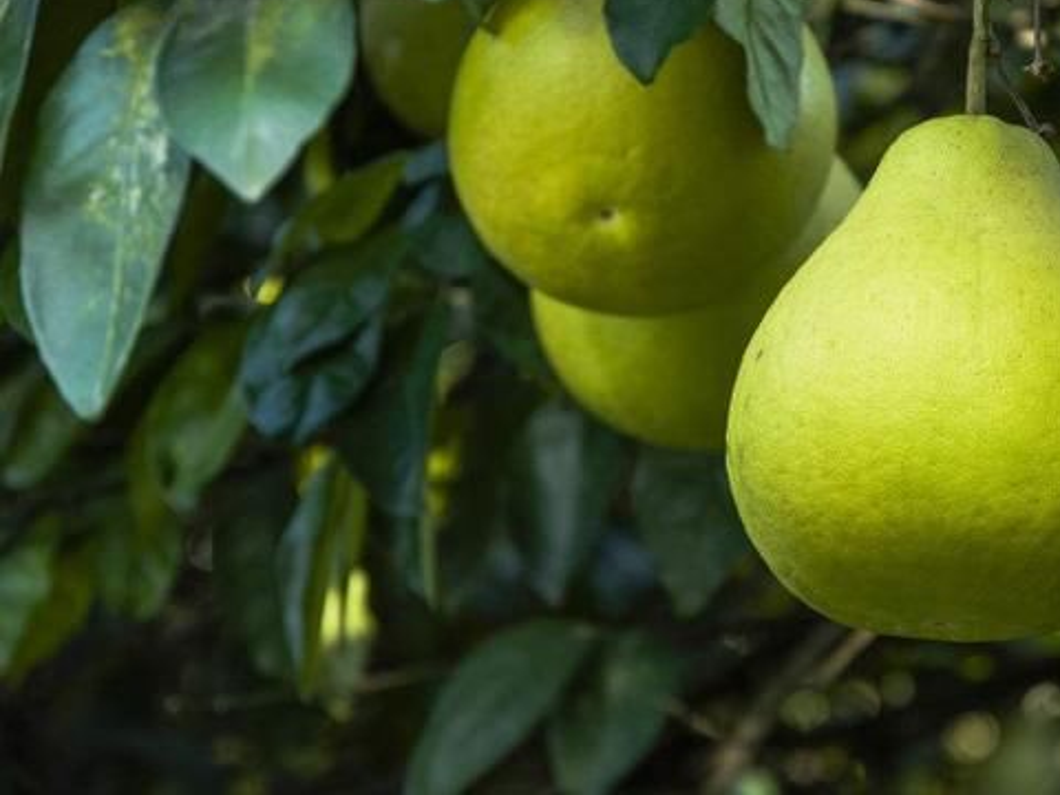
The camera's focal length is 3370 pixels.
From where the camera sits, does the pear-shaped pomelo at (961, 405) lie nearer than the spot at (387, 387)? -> yep
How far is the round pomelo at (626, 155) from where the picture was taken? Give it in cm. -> 126.4 cm
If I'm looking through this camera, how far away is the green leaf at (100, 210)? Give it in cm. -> 114.3 cm
